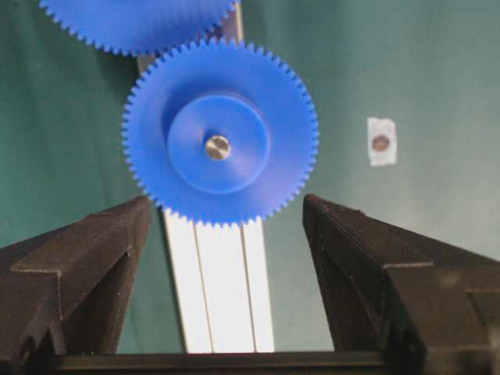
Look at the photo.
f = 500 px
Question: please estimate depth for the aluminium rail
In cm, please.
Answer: Its depth is about 36.6 cm.

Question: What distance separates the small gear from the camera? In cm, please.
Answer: Depth: 21.2 cm.

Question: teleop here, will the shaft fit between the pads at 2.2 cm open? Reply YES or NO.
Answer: YES

